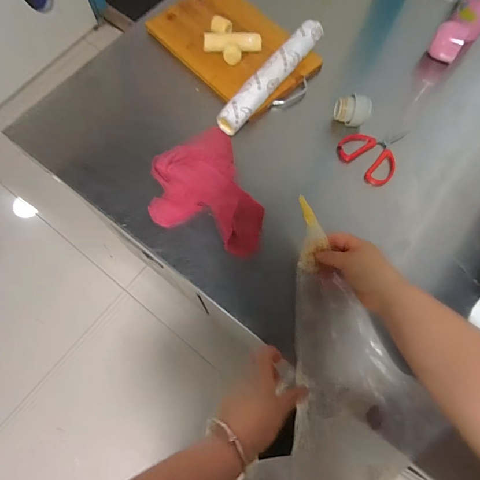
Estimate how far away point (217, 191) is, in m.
0.529
